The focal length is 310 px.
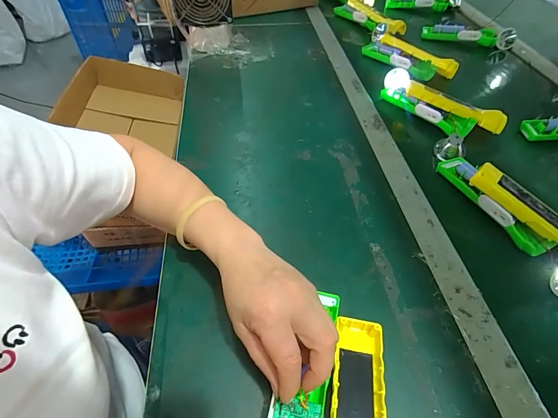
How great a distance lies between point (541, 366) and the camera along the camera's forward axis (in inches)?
16.55

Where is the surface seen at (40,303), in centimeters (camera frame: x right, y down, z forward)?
(-15.9, 6.3, 20.9)

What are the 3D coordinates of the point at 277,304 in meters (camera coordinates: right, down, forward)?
(-0.001, 0.069, 0.226)

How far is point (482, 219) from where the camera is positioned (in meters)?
0.42

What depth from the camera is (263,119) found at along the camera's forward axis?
1.726 ft

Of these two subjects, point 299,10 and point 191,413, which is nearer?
point 191,413

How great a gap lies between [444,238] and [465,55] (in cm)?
61.5

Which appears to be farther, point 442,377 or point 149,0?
point 149,0

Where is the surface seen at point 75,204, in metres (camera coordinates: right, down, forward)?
(-0.169, -0.004, 0.260)

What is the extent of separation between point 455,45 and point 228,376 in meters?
0.86

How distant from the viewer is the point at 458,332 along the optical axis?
0.31 meters

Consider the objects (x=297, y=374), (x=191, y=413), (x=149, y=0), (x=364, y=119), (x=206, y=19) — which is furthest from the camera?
(x=149, y=0)

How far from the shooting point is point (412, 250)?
0.37 metres

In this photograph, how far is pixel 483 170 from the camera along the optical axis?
1.279 feet

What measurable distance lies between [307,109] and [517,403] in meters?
0.47

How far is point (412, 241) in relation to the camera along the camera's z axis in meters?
0.37

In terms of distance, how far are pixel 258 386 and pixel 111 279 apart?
37.6 cm

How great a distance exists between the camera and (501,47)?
73.5 cm

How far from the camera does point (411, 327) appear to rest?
0.31 metres

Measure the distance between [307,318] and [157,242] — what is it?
42.9 cm

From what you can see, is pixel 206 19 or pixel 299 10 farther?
pixel 299 10

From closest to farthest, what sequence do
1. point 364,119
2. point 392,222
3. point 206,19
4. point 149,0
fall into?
point 392,222 → point 364,119 → point 206,19 → point 149,0

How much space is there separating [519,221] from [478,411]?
22.3 cm
